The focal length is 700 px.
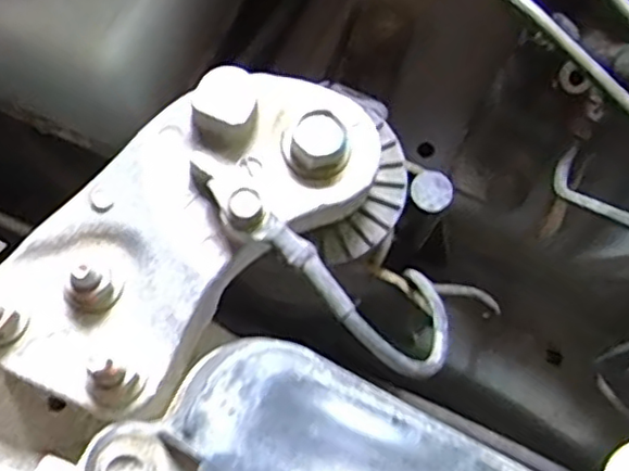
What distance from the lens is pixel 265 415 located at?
6.18 inches

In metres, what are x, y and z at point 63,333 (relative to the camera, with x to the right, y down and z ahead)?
(-0.079, 0.031, 0.221)

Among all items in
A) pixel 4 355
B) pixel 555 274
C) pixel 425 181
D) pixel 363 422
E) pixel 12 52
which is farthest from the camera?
pixel 555 274

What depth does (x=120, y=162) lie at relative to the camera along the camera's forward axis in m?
0.23

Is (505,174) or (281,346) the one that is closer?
(281,346)

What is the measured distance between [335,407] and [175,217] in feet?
0.33

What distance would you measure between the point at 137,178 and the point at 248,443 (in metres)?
0.11

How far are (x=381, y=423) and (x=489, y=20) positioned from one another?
21.9 cm

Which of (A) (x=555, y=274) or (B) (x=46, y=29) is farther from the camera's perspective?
(A) (x=555, y=274)

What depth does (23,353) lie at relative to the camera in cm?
21.9

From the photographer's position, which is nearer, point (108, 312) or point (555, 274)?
point (108, 312)

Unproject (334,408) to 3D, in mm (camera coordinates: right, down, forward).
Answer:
(4, 38, 153)

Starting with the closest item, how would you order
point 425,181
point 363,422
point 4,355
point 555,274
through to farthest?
point 363,422
point 4,355
point 425,181
point 555,274

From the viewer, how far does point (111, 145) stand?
35.1 cm

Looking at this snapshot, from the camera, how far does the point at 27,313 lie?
22.3 centimetres

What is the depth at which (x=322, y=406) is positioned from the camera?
0.15 m

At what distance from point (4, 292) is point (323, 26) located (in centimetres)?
19.2

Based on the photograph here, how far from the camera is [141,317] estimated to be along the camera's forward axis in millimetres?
223

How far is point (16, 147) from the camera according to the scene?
387 millimetres

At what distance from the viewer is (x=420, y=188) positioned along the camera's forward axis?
0.883ft

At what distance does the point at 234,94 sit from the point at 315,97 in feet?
0.10

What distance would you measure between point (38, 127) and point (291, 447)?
0.885 ft

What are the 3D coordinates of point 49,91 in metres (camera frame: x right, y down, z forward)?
(-0.125, -0.068, 0.330)
